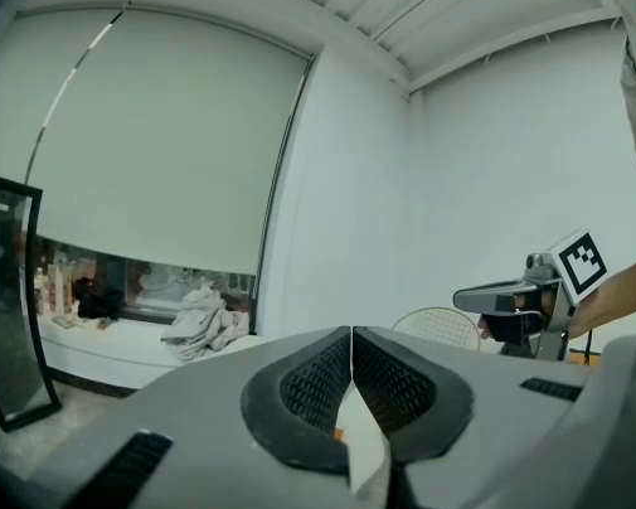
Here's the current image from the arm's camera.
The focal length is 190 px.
3D distance between the point at (339, 366) and the point at (312, 320) (centimeters)	114.9
depth reading for the point at (339, 366) (centimeters)	9.4
the point at (300, 343) compared to the point at (312, 320), nearer	point at (300, 343)
camera range to the point at (333, 291) (centimeters)	123.0
measured distance the point at (333, 291) to the point at (379, 103) (centimeters)	158.4
real distance the point at (300, 343) to the point at (350, 107) (centimeters)	157.5
lens-to-point at (296, 315) distance (centimeters)	113.5
